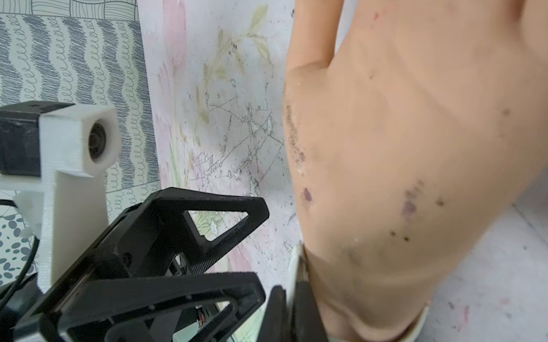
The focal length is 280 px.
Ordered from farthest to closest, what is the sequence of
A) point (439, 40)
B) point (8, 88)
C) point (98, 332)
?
point (8, 88) → point (98, 332) → point (439, 40)

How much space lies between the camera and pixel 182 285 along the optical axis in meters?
0.134

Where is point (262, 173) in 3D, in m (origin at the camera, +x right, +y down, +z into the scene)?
(-0.009, 0.001, 0.248)

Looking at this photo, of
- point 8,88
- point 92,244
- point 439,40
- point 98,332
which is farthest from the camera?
point 8,88

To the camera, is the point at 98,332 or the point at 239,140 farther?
the point at 239,140

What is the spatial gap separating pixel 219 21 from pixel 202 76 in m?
0.079

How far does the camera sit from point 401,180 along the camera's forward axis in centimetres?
7.0

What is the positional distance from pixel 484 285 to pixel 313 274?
70mm

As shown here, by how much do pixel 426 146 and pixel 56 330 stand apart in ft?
0.545

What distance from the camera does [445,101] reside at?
0.058 meters

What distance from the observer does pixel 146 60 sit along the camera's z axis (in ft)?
1.904

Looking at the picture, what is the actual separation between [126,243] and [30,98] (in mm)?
564

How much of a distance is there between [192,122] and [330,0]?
13.00 inches

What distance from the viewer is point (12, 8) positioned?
49.4 centimetres

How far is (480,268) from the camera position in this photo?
0.111 metres

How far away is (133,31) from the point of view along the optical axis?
59.8 centimetres

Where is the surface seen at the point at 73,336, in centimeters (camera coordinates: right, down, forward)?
(-8.1, 6.2, 12.5)

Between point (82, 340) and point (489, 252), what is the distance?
16.7cm

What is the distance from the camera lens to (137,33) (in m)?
0.605

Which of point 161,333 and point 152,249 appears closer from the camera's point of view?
point 161,333

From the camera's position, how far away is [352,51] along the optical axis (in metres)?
0.079

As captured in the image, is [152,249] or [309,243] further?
[152,249]

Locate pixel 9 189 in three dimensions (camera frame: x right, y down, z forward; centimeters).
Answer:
(-13.0, 0.8, 14.6)
